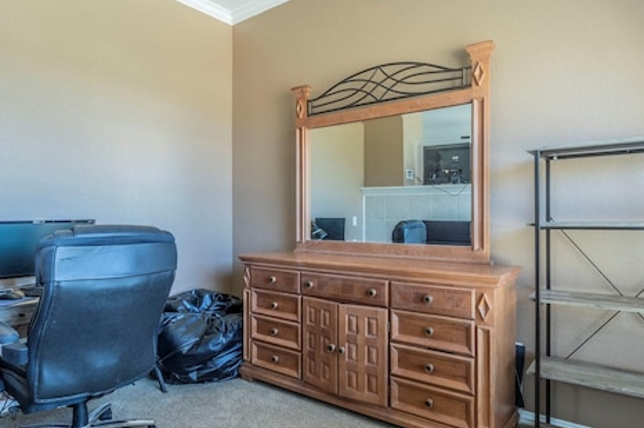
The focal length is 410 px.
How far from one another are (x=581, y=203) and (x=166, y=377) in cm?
283

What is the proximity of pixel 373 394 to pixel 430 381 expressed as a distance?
0.35 meters

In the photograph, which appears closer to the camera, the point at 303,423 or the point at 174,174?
the point at 303,423

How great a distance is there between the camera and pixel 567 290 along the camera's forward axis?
6.93ft

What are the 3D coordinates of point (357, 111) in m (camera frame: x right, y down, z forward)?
(0.26, -0.73, 2.89)

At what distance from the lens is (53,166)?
2.84 meters

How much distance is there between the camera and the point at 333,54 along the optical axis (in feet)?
10.3

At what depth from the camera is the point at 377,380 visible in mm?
2218

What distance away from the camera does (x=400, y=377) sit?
2.15 metres

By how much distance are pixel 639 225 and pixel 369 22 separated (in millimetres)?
2162

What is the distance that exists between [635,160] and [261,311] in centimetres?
234

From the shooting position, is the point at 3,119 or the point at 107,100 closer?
the point at 3,119

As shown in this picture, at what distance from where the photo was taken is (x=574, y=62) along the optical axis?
2.11 metres

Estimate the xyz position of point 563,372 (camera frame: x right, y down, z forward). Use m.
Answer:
(1.16, 0.76, 1.90)

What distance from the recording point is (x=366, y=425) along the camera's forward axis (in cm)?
225

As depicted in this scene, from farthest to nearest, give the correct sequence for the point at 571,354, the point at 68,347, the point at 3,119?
the point at 3,119, the point at 571,354, the point at 68,347

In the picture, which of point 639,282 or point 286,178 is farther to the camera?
point 286,178

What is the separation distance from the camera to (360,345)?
229 centimetres

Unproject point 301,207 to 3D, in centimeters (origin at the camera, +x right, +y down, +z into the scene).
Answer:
(-15, -5, 322)

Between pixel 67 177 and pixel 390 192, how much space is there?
2212mm

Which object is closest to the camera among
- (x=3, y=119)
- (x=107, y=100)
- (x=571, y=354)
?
(x=571, y=354)

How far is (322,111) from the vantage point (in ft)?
10.4

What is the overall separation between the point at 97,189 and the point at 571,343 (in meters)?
3.22
